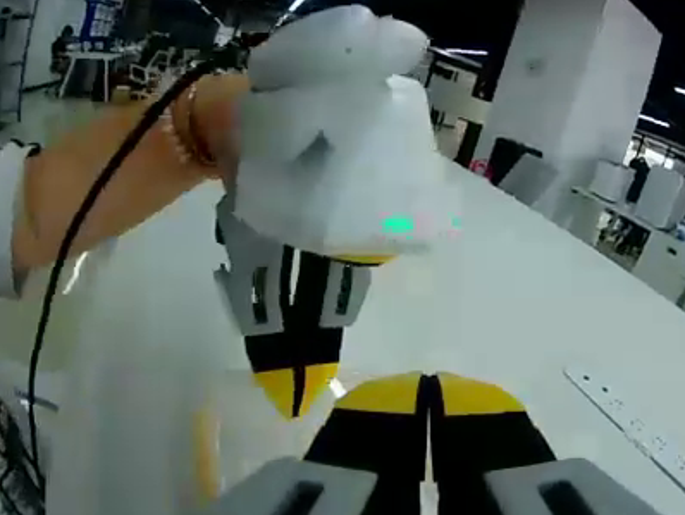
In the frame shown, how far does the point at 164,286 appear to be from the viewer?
43.1cm

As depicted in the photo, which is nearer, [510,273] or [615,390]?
[615,390]

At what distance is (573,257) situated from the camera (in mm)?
566

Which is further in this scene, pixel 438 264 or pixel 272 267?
pixel 438 264

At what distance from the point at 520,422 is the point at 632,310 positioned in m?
0.53

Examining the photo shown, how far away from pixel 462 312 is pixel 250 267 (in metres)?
0.34

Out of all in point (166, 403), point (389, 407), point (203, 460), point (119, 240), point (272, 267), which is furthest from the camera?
point (119, 240)

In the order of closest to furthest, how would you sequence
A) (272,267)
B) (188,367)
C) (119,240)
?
(272,267)
(188,367)
(119,240)

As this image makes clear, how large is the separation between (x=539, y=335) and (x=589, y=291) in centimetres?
16.6

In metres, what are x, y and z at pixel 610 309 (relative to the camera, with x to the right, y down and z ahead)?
(0.389, 0.090, 0.432)

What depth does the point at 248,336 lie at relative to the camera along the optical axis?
0.589 feet

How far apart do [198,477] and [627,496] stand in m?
0.29

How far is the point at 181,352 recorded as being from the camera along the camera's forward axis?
34.6cm

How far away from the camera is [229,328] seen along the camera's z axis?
1.267ft

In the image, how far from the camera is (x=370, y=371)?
34.9 centimetres

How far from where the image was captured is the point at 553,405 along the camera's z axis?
0.30 metres

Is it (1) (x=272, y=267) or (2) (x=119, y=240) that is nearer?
(1) (x=272, y=267)

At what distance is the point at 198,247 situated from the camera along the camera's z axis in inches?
20.36

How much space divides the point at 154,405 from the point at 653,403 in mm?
514

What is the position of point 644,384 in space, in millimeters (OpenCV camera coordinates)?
(340, 168, 302)

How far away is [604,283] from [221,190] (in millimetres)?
735

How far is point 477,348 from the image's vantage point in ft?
1.24

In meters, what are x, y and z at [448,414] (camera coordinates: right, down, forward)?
(0.026, 0.042, 0.087)
